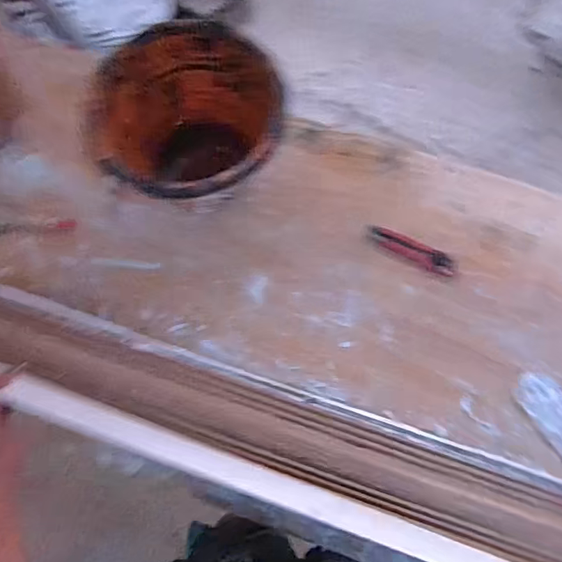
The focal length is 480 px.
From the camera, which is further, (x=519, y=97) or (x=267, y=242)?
(x=519, y=97)

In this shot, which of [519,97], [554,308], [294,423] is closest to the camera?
[294,423]

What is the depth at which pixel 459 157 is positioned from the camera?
178.9cm

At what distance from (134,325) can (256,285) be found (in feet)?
0.61

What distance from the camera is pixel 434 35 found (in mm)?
1763

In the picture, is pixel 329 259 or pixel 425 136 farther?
pixel 425 136

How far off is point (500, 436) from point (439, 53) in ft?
5.09

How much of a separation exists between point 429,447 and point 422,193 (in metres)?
0.38

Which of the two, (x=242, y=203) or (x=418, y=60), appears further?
(x=418, y=60)

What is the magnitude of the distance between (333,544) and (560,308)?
1.518 feet

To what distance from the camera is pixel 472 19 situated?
1.74m

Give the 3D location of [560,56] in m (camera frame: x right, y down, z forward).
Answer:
(0.967, -0.771, 1.704)

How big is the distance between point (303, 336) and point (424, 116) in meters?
1.39

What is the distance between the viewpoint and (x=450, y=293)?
0.71m

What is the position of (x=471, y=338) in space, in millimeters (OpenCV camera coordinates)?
(275, 84, 691)

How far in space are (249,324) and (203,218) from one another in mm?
172

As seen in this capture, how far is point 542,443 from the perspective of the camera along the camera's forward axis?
649 mm

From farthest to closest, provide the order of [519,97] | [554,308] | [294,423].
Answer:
[519,97] → [554,308] → [294,423]

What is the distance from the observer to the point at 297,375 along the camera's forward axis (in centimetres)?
69.4

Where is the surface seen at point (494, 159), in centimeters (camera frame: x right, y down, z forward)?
(77.4, -43.6, 176.7)

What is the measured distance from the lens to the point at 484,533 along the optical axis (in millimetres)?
573

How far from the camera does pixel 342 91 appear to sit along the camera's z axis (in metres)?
1.83

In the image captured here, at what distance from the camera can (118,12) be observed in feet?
5.04
